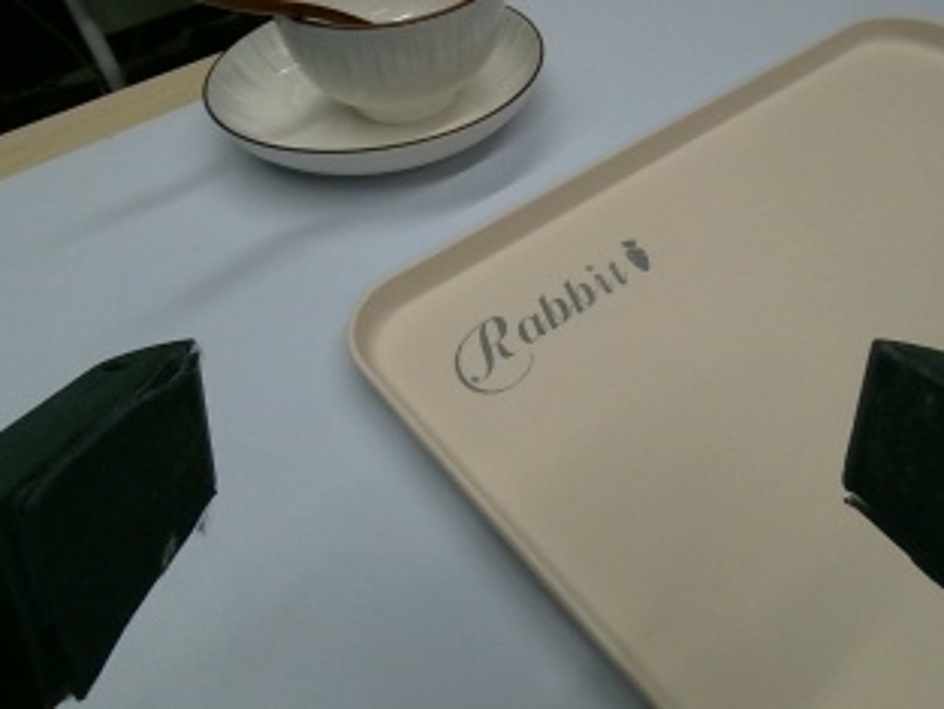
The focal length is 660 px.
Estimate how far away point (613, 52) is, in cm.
39.1
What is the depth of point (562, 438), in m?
0.22
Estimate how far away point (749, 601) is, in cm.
18.4
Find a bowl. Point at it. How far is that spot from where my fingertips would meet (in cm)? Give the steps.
Where the fingertips would meet: pixel (541, 373), depth ≈ 11.2 cm
Bowl: pixel (396, 67), depth ≈ 29.2 cm
Ahead = object depth - fingertip depth = 29.2 - 11.2 = 18.0 cm
Right of the fingertips ≈ -4.8 cm
Down from the fingertips ≈ -13.4 cm
Straight-line distance = sqrt(ahead^2 + right^2 + down^2) = sqrt(18.0^2 + (-4.8)^2 + (-13.4)^2) = 22.9 cm
